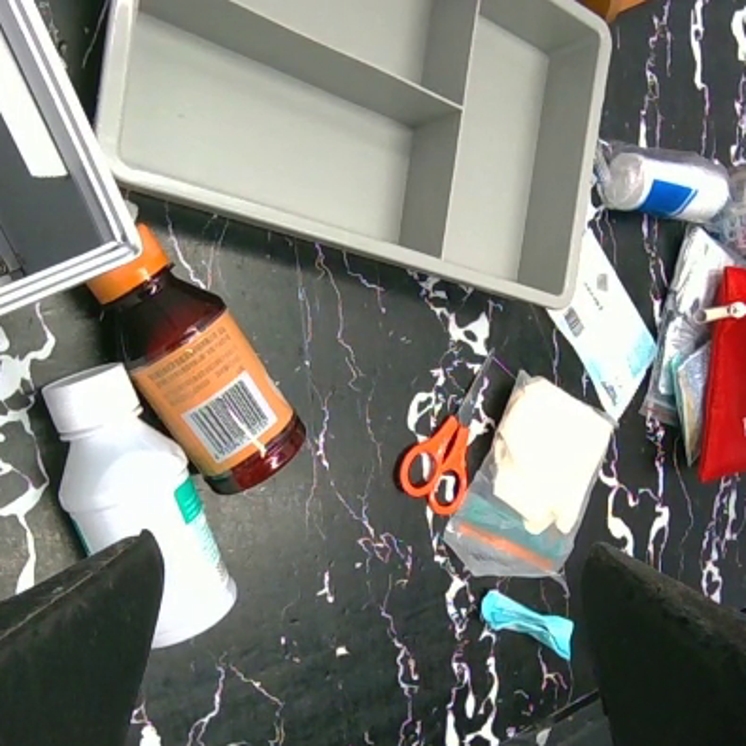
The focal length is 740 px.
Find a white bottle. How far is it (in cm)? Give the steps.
Location: (127, 482)
Endpoints: (65, 378), (207, 627)
Span in the image = sqrt((207 - 65)^2 + (627 - 378)^2) = 287 px
True span: about 10.0 cm
Distance = focal length * true span / span in the image = 740 * 10.0 / 287 = 25.8 cm
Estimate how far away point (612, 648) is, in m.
0.13
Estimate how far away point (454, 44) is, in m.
0.33
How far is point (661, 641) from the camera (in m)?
0.10
